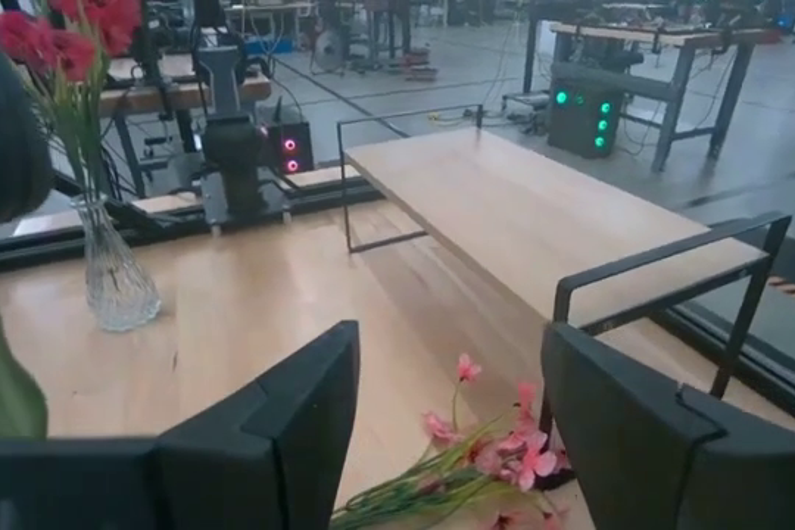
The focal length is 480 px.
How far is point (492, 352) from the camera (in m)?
0.49
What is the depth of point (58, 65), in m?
0.37
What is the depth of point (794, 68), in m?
3.77
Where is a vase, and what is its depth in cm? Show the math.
Location: (119, 284)
Edges: (73, 199), (136, 325)
Size in pixels = sqrt((136 - 73)^2 + (325 - 199)^2) = 141 px
Real size: about 14.8 cm
Depth = focal length * real size / size in pixels = 480 * 14.8 / 141 = 50.4 cm
